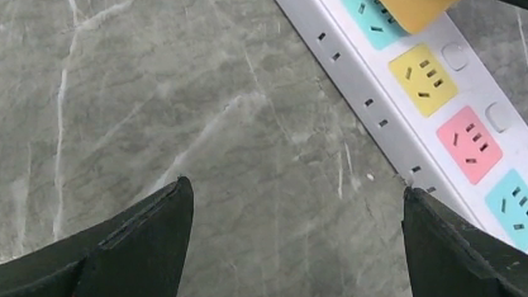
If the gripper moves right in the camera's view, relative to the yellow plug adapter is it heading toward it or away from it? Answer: toward it
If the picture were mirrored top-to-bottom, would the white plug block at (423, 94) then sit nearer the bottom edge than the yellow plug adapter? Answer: no
